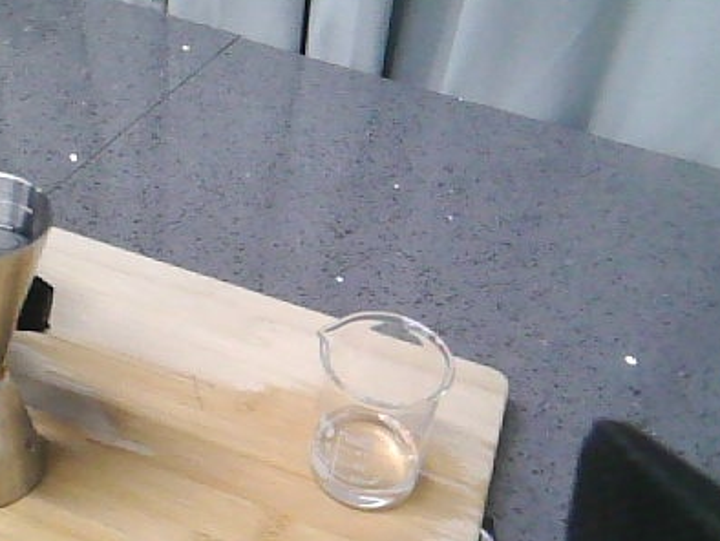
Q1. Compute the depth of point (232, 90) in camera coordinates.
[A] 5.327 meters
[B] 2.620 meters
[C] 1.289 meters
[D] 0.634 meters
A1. D

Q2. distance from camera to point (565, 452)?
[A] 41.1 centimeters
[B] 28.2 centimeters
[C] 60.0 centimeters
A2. A

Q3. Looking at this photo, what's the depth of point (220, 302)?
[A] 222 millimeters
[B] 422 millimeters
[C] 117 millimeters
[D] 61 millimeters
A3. B

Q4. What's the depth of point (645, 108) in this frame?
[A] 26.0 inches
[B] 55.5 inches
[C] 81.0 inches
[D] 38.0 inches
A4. A

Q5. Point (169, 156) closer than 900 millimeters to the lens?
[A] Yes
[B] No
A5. A

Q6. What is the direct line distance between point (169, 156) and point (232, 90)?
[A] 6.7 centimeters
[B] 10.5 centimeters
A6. B

